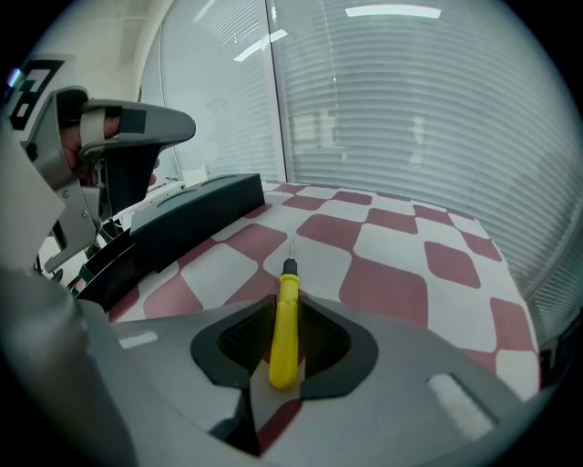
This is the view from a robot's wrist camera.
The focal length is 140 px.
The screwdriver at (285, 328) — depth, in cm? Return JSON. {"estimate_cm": 9.4}
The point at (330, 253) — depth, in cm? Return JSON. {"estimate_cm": 15.9}
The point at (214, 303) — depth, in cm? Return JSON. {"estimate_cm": 11.4}
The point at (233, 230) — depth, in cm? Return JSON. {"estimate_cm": 21.9}
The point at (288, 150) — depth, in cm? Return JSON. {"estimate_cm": 38.3}
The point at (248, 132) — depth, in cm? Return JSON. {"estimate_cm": 41.0}
